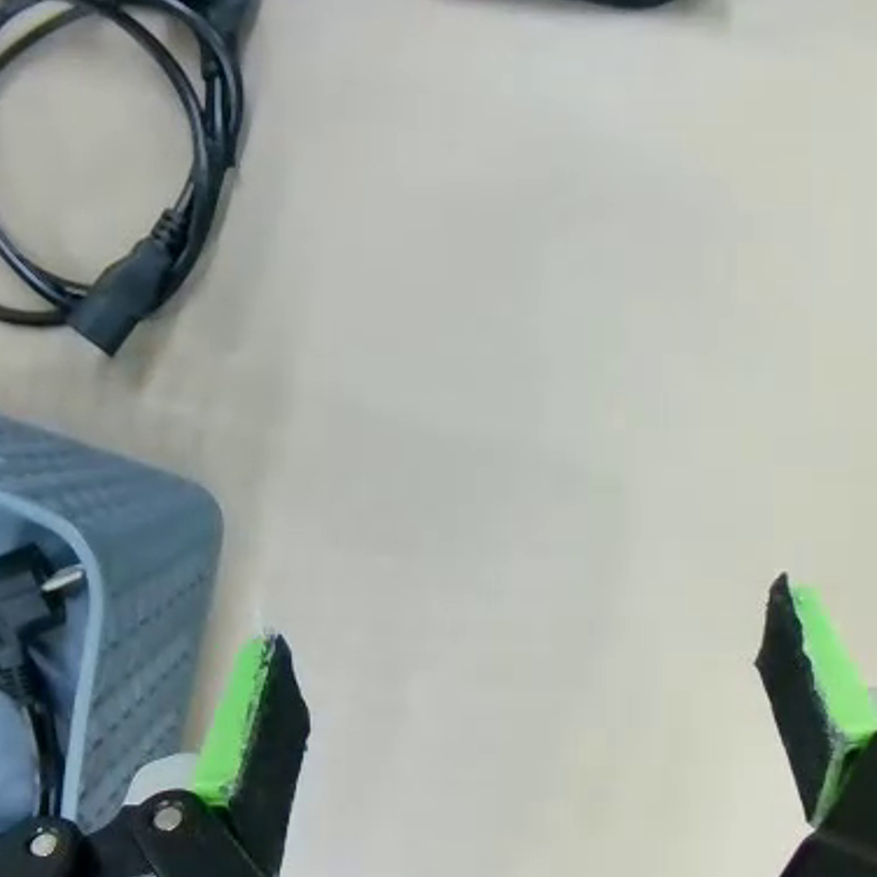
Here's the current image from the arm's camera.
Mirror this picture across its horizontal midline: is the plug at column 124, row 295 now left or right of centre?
Left

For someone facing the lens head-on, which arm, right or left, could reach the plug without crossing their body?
Right

